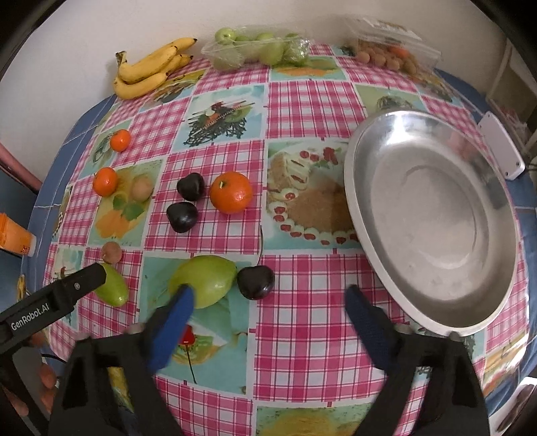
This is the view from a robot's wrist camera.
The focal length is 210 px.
**Would the horizontal pixel coordinate of the centre be smaller than that of the metal plate at (429,206)?
(A) no
(B) yes**
B

**Where would you grab the metal plate at (429,206), its left or right side, to pull it out toward the nearest side edge of the image?
(A) left
(B) right**
B

